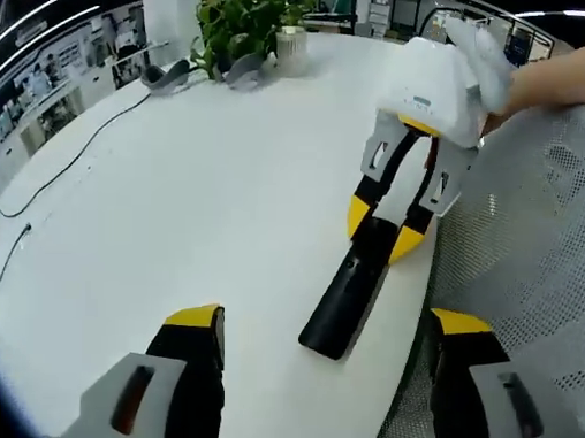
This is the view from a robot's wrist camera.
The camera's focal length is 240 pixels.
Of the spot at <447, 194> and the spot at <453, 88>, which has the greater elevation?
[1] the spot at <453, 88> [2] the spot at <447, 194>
[1]
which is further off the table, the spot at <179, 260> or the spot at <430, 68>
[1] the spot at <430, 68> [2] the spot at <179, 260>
[1]
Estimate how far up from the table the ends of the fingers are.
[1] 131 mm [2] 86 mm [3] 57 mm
[2]
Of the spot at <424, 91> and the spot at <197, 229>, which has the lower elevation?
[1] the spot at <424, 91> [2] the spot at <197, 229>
[2]
